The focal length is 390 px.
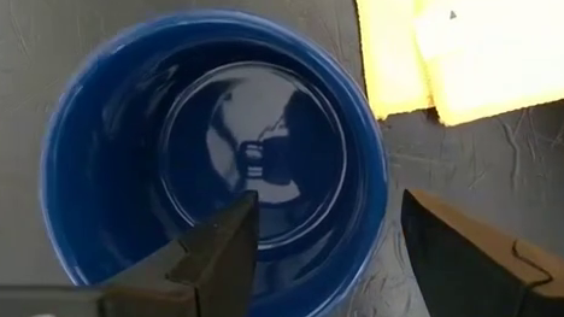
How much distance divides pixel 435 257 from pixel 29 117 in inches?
9.10

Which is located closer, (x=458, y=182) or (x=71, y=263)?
(x=71, y=263)

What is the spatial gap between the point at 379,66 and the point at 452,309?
13.6 cm

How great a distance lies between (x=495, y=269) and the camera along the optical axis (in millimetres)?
63

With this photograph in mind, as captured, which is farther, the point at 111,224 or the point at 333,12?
the point at 333,12

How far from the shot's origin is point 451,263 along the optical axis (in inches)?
3.07

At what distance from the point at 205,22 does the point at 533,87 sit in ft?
0.524

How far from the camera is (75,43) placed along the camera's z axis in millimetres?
214

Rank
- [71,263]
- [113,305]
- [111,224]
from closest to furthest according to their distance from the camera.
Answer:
[113,305] < [71,263] < [111,224]

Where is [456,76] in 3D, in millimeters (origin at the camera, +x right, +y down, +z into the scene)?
(85, -40, 184)

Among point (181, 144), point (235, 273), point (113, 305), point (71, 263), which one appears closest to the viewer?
point (113, 305)

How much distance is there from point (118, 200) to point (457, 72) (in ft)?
0.543

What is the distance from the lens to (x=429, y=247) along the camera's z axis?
0.286 feet

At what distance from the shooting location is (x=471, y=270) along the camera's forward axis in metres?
0.070

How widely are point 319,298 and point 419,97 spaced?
0.113m

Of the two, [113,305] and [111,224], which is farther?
[111,224]

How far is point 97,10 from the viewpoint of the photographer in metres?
0.210

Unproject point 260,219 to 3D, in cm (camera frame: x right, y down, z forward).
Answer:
(-1.1, 3.3, 21.0)

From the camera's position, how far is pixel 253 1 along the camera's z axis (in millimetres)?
198

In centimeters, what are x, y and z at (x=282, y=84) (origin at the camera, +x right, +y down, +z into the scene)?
(0.1, -3.9, 20.1)

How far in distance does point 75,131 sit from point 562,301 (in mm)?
139

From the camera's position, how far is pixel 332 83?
119mm

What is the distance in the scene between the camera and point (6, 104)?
0.225m
